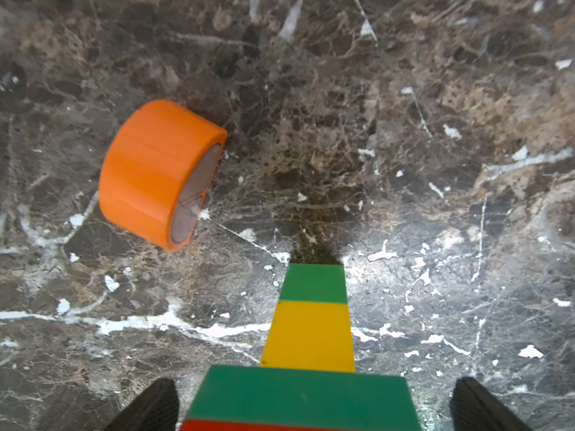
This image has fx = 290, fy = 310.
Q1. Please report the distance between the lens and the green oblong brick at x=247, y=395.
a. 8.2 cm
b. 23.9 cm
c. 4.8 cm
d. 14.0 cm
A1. a

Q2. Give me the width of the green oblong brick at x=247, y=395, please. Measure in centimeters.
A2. 1.5 cm

